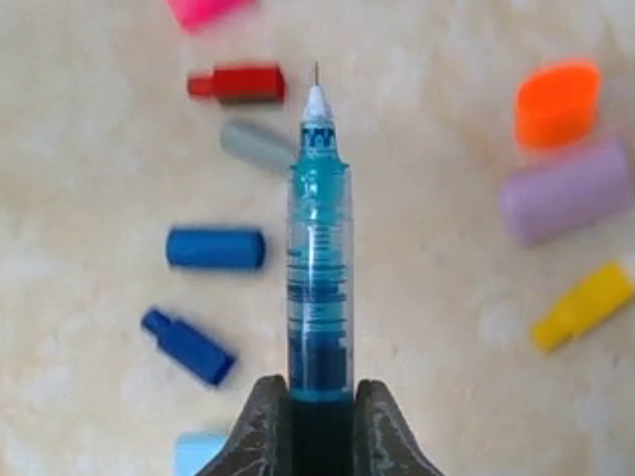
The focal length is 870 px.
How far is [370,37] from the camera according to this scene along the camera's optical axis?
315 millimetres

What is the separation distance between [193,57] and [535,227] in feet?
0.470

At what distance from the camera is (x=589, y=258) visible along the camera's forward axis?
27.6 cm

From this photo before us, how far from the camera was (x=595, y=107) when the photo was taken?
0.271 meters

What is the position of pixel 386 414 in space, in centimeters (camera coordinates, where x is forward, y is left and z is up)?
(12.2, -1.0, -2.5)

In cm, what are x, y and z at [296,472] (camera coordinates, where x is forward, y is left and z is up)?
(10.0, 0.2, -2.7)

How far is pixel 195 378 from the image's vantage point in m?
0.294

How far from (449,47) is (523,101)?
0.172ft

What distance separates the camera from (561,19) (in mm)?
301

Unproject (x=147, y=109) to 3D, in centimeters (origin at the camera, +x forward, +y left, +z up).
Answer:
(32.7, 6.2, 4.7)

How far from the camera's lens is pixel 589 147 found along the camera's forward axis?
0.873 feet

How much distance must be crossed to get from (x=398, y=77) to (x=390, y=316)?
86 mm

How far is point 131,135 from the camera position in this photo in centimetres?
32.6

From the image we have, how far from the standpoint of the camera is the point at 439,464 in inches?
10.56

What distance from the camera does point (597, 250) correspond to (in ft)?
0.905

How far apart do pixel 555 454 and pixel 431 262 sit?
7.3cm

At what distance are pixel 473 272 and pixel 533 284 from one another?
0.065ft

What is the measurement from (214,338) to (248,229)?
3.9cm
